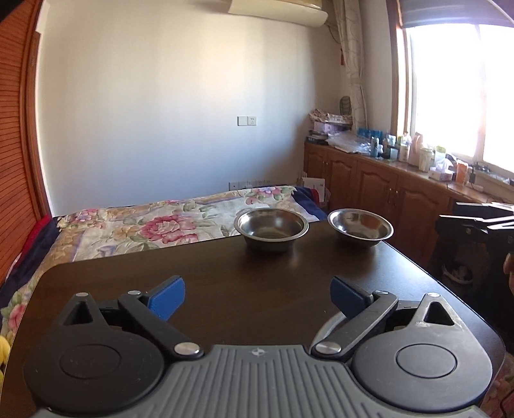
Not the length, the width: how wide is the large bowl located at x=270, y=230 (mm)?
120
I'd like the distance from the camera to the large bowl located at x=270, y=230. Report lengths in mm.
462
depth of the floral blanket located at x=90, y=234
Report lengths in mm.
927
